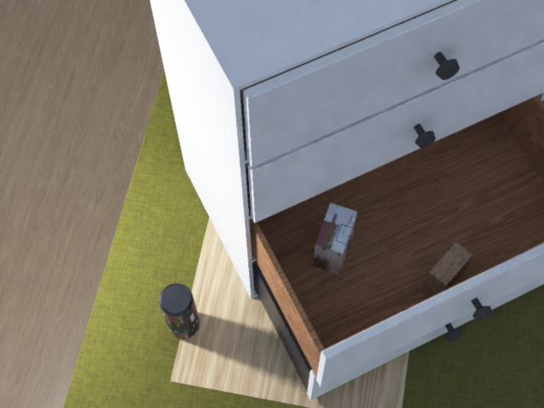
How far away does the box at pixel (x=334, y=238) sit from the point where this was shot? Report lengths in m.
=> Close to 1.25 m.
How far away does the can at pixel (x=179, y=310) sit from the point where this was shot? Report lengths in m.
=> Close to 1.34 m.
How far away does pixel (x=280, y=219) sit from the point where this was shot? Report lengths in m.
=> Close to 1.36 m.
How far away does pixel (x=138, y=128) sit from the point where this was shot? Report lengths in m.
=> Close to 2.56 m.
How far away does pixel (x=237, y=247) sit from the point where this was shot? Report lengths in m.
=> Close to 1.37 m.
How far away does pixel (x=513, y=13) sit from the point where this was shot? Report lengths in m.
=> Close to 1.00 m.
How far do you reckon the box at pixel (x=334, y=238) is from the can at pixel (x=179, y=310)? Report lengths in m.
=> It's about 0.27 m.
